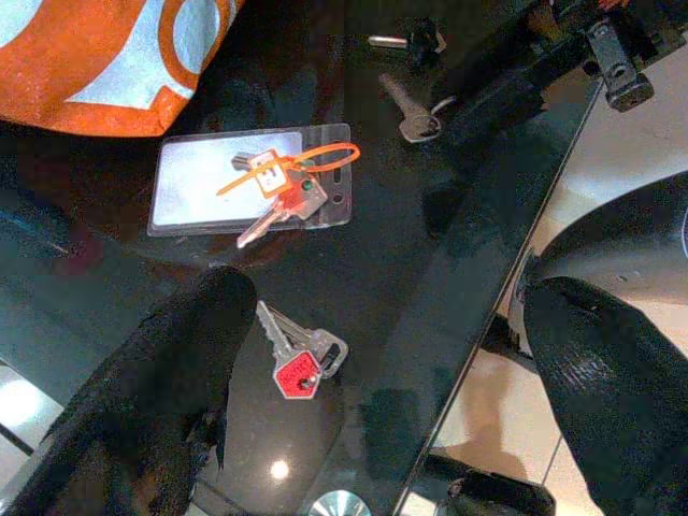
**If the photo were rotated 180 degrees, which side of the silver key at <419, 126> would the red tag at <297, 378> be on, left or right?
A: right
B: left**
A

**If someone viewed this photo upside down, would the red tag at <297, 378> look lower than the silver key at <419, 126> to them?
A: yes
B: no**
B

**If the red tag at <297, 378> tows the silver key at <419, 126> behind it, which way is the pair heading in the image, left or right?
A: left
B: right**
A

